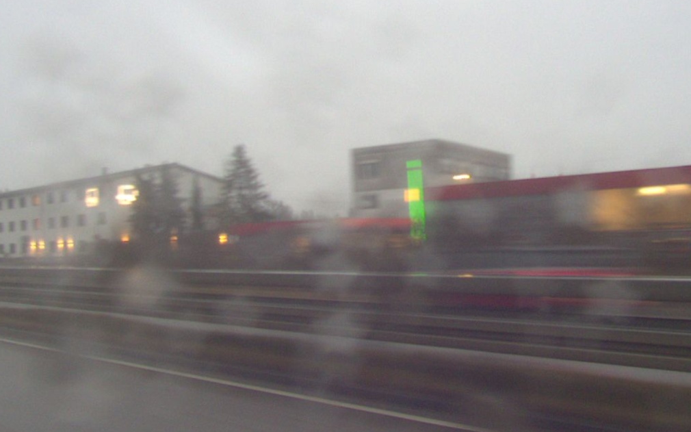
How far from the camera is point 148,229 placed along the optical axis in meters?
70.5

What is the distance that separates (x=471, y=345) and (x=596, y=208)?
17485 mm

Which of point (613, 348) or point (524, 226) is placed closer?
point (613, 348)

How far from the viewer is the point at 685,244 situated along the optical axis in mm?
19942

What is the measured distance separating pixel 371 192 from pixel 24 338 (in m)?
62.0

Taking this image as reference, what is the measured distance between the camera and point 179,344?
10.7 metres

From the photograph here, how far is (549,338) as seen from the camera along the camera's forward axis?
247 inches

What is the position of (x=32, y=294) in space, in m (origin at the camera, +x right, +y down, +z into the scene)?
(-6.29, 1.55, 14.00)

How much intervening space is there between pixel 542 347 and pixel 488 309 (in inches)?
43.8

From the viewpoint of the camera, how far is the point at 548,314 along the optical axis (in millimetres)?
6996

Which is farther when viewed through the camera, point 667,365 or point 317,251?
point 317,251

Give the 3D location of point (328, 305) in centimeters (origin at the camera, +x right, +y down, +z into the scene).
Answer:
(-21, 112, 874)

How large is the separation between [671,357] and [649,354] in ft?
0.66

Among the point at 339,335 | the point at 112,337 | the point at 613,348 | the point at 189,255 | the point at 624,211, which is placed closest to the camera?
the point at 613,348

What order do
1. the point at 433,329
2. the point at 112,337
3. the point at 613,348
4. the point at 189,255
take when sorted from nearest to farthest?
the point at 613,348, the point at 433,329, the point at 112,337, the point at 189,255

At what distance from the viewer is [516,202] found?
23418 millimetres

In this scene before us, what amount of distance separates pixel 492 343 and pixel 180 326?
6.60 metres

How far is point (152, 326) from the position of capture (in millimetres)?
12808

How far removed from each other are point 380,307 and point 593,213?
55.9 feet

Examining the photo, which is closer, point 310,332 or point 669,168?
point 310,332

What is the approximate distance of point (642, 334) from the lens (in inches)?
221

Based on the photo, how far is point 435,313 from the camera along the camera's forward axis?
7886mm

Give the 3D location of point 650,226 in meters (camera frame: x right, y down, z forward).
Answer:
(9.75, 0.34, 21.34)
